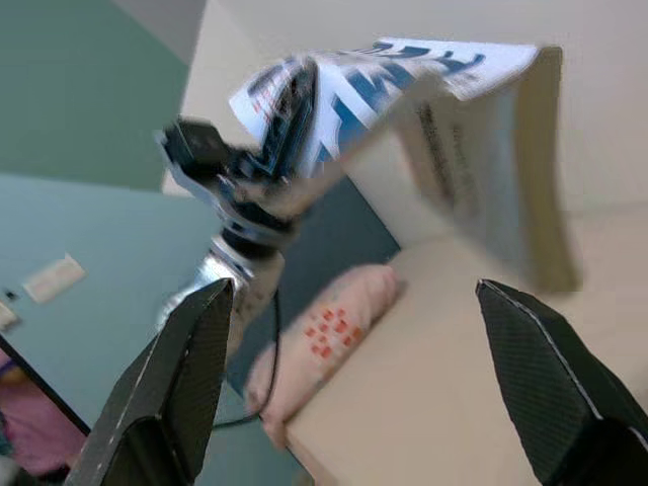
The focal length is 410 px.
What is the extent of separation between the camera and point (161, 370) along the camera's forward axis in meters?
0.072

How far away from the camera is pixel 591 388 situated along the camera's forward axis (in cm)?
6.9

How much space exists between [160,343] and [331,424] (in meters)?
0.831

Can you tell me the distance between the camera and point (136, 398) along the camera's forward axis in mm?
67

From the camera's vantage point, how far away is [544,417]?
0.261ft

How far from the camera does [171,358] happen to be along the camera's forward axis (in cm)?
7.5

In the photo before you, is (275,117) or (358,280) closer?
(275,117)

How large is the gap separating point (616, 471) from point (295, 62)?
211 millimetres

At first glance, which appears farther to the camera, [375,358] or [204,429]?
[375,358]

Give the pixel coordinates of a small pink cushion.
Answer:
(324,335)

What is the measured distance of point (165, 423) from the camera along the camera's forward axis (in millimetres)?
66

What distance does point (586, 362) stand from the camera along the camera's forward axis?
75 millimetres

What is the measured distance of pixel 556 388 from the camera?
0.246ft

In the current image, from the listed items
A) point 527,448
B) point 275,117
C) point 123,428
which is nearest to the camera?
point 123,428

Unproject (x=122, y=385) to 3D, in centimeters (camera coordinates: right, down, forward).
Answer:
(-3.6, 2.6, 7.2)

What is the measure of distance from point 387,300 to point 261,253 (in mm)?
687

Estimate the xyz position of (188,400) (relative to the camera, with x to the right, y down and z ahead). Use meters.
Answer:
(-0.025, 0.030, 0.075)
